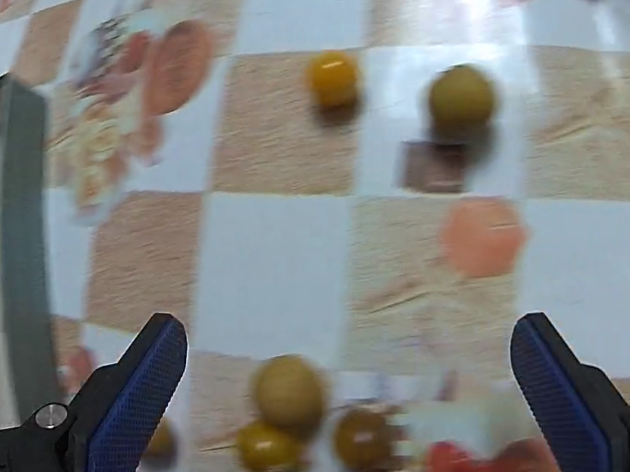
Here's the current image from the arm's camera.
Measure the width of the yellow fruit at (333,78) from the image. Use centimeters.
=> My estimate is 2.0 centimeters.
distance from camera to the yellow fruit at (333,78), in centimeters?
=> It's 17.4 centimeters away.
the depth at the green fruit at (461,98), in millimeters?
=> It's roughly 154 millimeters from the lens.
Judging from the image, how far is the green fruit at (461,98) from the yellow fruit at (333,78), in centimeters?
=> Looks like 5.0 centimeters.
